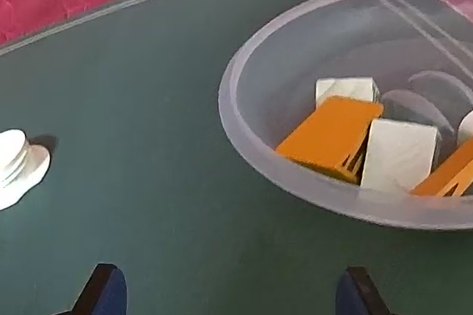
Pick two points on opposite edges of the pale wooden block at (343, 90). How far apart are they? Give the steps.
Real size ≈ 3.2 cm
Edges: (315, 93), (376, 87)
Size in the image = sqrt((376 - 315)^2 + (93 - 87)^2) = 61 px
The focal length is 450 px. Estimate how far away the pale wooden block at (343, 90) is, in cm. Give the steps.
Depth = focal length * real size / size in the image = 450 * 3.2 / 61 = 23.6 cm
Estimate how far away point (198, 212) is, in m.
0.22
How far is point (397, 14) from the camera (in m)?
0.30
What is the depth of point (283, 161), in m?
0.18
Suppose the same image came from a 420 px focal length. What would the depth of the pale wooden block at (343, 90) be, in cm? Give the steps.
Depth = focal length * real size / size in the image = 420 * 3.2 / 61 = 22.0 cm
